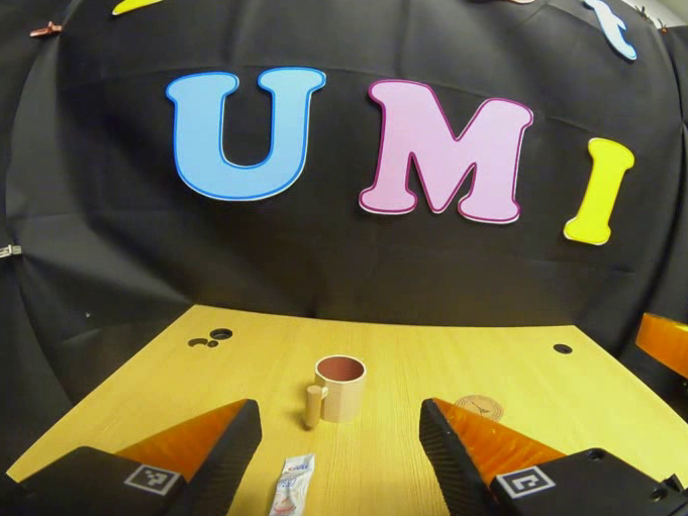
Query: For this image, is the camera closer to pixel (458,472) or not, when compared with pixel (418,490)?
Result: yes
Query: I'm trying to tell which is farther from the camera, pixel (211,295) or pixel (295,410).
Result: pixel (211,295)
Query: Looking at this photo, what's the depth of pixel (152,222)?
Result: approx. 66.0 cm
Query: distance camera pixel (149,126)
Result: approx. 55.8 cm
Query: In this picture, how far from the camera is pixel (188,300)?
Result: approx. 76.9 cm
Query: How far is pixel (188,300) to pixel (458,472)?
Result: approx. 82.0 cm
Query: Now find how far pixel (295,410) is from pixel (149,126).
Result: approx. 70.3 cm
